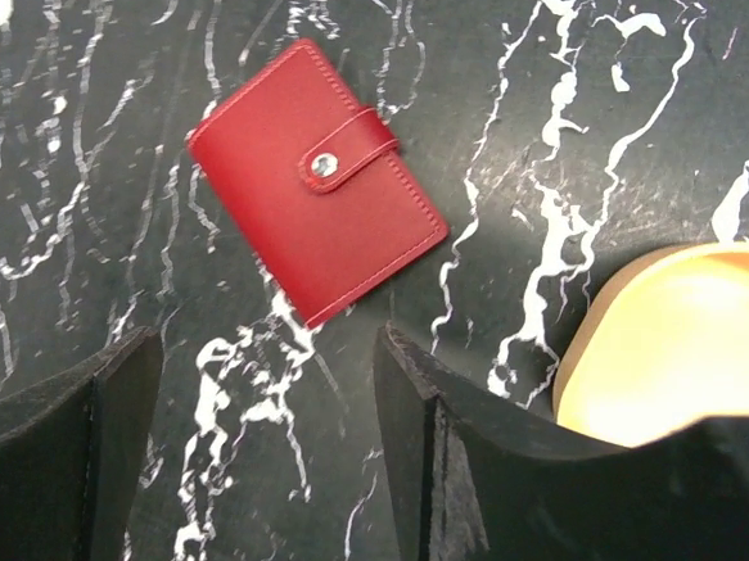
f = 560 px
Fingertips: closer than 30 cm to the yellow-orange tray at pixel [699, 333]? Return a boolean.
Answer: true
How much do the fingers need to go left or right to get in line with the card holder at pixel [314, 197]? [cm]
Answer: 1.8 cm to the right
Along the line the hand is pointing, how far ahead of the fingertips does the card holder at pixel [314, 197] lie? [cm]
Answer: about 9.5 cm
